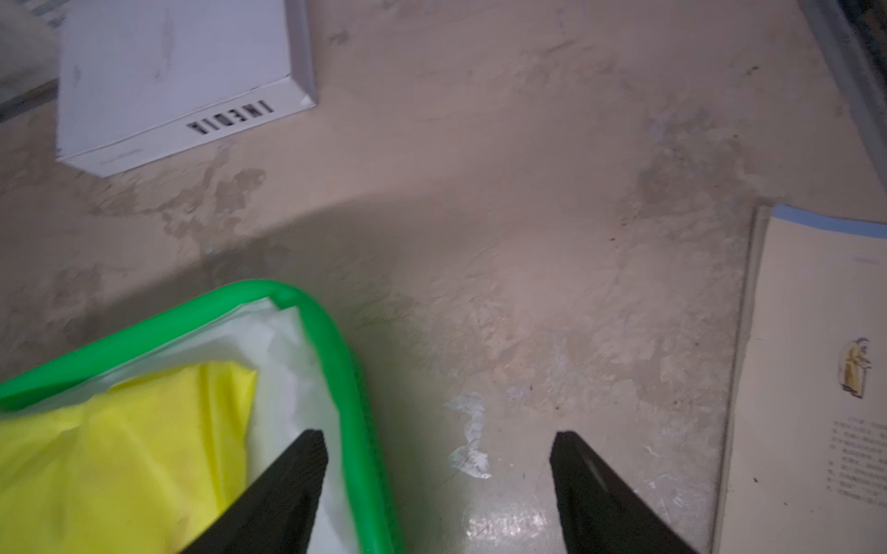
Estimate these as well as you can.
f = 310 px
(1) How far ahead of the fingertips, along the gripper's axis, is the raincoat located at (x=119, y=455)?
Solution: 4.4 cm
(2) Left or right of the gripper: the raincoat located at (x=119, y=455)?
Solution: Left
